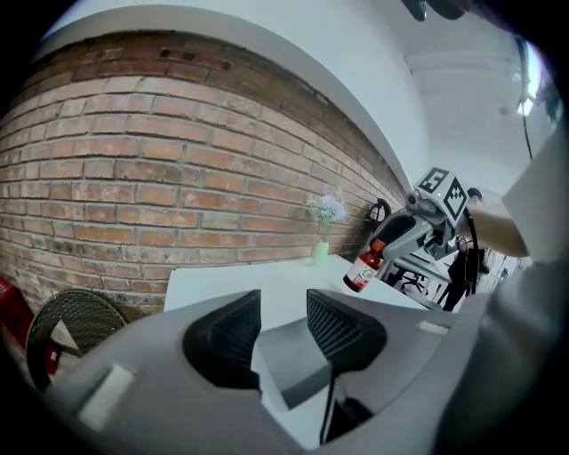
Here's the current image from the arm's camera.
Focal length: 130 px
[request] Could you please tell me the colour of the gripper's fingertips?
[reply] Black
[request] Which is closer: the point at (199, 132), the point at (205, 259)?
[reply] the point at (199, 132)
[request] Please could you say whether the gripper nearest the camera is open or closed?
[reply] It is open
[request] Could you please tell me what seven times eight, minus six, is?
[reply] Fifty
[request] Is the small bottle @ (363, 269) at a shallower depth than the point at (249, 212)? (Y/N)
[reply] Y
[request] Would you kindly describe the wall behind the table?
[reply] It is a wall of reddish-brown bricks with pale mortar.
